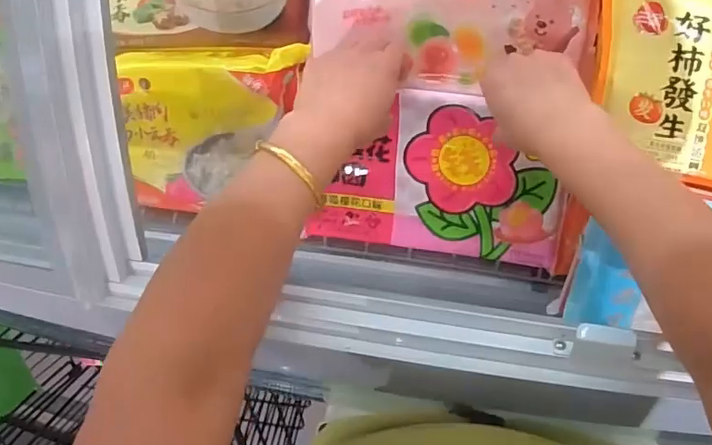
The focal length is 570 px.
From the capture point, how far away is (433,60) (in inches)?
19.61

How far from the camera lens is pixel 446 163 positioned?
1.732 feet

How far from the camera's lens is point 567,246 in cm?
52.3

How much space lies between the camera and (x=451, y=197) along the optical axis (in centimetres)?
54.2

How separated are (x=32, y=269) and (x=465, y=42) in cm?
40.6

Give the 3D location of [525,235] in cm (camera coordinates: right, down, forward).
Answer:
(16.4, 1.1, 53.3)

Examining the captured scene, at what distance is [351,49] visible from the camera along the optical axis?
1.468 feet

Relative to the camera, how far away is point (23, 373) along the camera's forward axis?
39.22 inches

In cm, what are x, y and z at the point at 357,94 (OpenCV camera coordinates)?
(0.0, -9.2, 40.2)

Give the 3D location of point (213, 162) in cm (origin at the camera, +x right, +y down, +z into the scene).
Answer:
(-14.7, -6.3, 57.4)

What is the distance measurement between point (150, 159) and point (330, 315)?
0.328 metres

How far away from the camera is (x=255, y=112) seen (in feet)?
1.697

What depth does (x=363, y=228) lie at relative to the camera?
0.579m

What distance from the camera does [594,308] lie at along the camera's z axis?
18.26 inches
